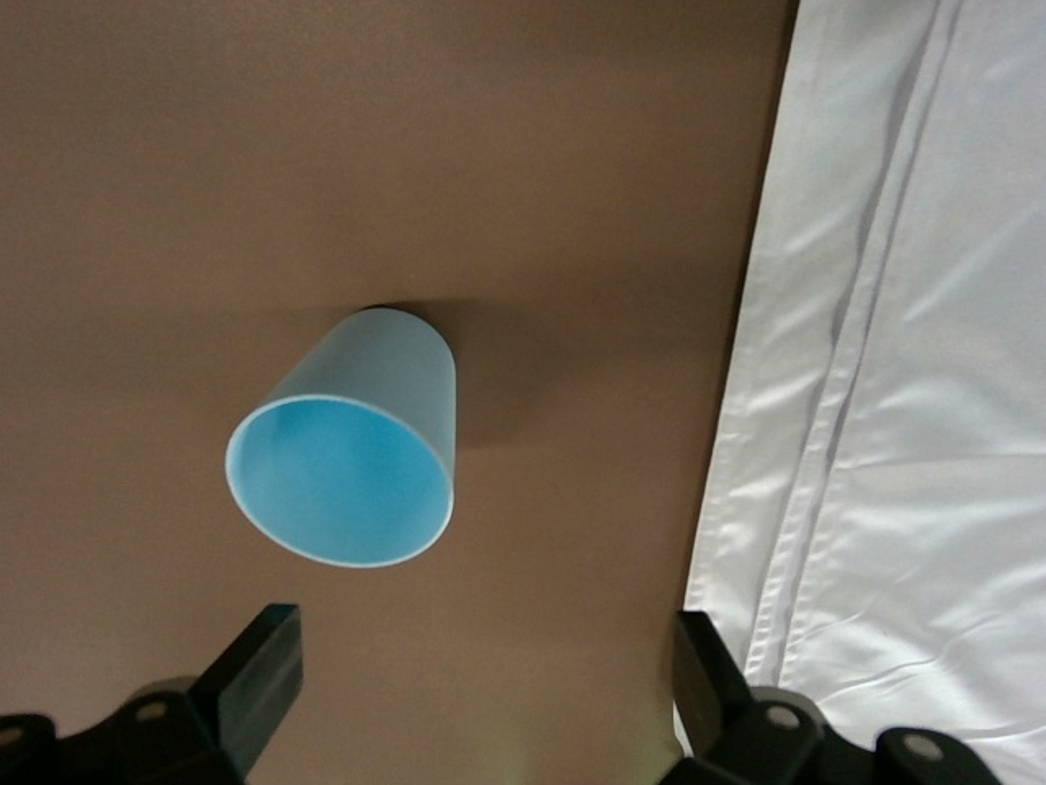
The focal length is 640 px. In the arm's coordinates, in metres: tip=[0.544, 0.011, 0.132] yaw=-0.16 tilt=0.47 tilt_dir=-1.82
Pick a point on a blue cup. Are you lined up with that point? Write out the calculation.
Blue cup: pixel (339, 466)
Spot straight below the gripper: (515, 372)
Offset right in the picture ≈ -0.071 m
Offset up in the picture ≈ -0.022 m
Picture right, in the arm's axes = (cos(yaw), sin(yaw)) = (cos(-0.16), sin(-0.16)) = (0.987, -0.159)
Picture up, in the arm's axes = (-sin(yaw), cos(yaw)) = (0.159, 0.987)
Move = offset right * picture right + offset up * picture up = -0.071 * (0.987, -0.159) + (-0.022) * (0.159, 0.987) = (-0.074, -0.010) m
Target = tip + move = (0.544, 0.011) + (-0.074, -0.010) = (0.470, 0.001) m
Length of the move = sqrt((-0.074)^2 + (-0.010)^2) = 0.075 m
Lined up (within 0.02 m)? 0.075 >= 0.02, so no
